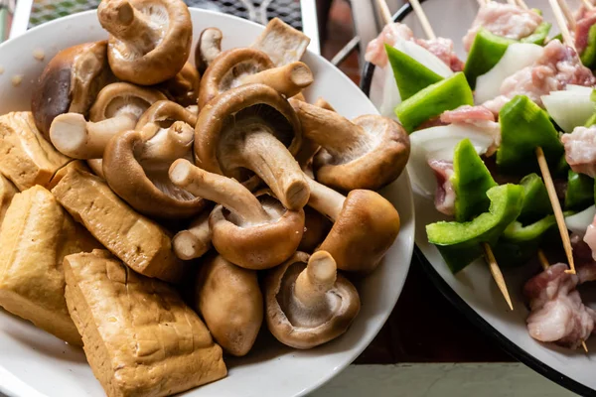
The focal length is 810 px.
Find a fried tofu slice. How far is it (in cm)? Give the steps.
Pixel: (118, 225)
Edge pixels: (62, 178), (180, 278)
Size in pixels = sqrt((180 - 62)^2 + (278 - 178)^2) = 155 px
Actual size ≈ 7.0 cm
Depth = focal length * actual size / size in pixels = 810 * 7.0 / 155 = 36.6 cm
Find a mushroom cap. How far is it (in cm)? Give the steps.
Pixel: (235, 112)
Edge pixels: (195, 144), (289, 104)
Size in pixels = sqrt((289 - 195)^2 + (144 - 104)^2) = 102 px
Actual size ≈ 4.7 cm
Depth = focal length * actual size / size in pixels = 810 * 4.7 / 102 = 37.3 cm
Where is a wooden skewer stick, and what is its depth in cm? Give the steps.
Pixel: (556, 208)
Edge pixels: (538, 147), (574, 273)
Size in pixels = sqrt((574 - 538)^2 + (273 - 147)^2) = 131 px
Actual size ≈ 6.8 cm
Depth = focal length * actual size / size in pixels = 810 * 6.8 / 131 = 42.0 cm
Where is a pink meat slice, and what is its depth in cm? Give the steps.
Pixel: (544, 76)
Edge pixels: (483, 103), (580, 61)
Size in pixels = sqrt((580 - 483)^2 + (103 - 61)^2) = 106 px
Actual size ≈ 6.0 cm
Depth = focal length * actual size / size in pixels = 810 * 6.0 / 106 = 45.8 cm
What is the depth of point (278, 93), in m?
0.38
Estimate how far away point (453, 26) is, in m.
0.56
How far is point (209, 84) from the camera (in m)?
0.40
